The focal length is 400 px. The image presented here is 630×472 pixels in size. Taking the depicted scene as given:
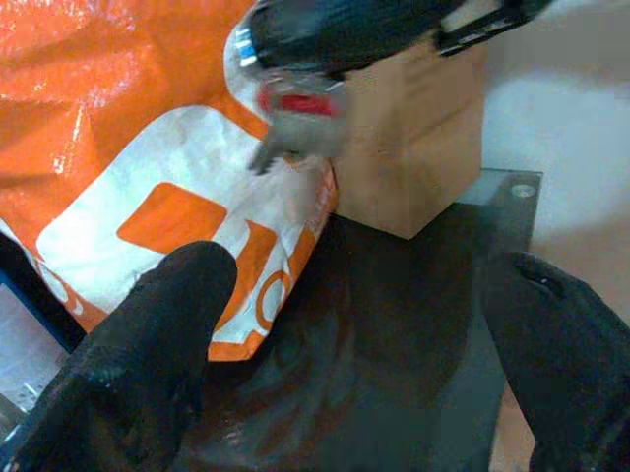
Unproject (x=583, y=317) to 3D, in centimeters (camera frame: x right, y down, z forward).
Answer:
(4.6, 1.3, 6.9)

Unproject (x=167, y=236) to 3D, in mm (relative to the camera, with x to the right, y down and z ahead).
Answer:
(-108, -3, 287)

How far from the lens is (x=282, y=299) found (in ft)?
1.301

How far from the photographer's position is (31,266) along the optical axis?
1.083ft

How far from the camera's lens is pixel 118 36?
0.784 ft

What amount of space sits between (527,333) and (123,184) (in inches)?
10.02

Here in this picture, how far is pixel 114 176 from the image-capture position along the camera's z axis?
0.841 ft

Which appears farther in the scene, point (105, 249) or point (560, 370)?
point (105, 249)

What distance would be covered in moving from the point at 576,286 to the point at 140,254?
0.887 ft

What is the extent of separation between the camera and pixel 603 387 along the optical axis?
6.1 centimetres

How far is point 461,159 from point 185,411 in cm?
49.1

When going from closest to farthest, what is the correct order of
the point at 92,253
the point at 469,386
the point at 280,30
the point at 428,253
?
1. the point at 280,30
2. the point at 92,253
3. the point at 469,386
4. the point at 428,253

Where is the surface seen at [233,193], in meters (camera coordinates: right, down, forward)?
(-0.068, -0.038, 0.323)

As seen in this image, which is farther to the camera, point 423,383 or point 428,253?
point 428,253

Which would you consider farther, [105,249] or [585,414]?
[105,249]

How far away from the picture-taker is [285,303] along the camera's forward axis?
432mm

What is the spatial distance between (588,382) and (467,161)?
0.487 meters

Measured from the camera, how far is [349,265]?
17.95 inches

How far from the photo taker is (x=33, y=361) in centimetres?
34.1

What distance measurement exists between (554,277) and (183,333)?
0.073 meters

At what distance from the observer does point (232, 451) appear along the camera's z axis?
32.1cm

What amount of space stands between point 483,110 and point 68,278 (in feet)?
1.595

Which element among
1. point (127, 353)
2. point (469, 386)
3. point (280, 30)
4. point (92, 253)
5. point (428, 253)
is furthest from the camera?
point (428, 253)
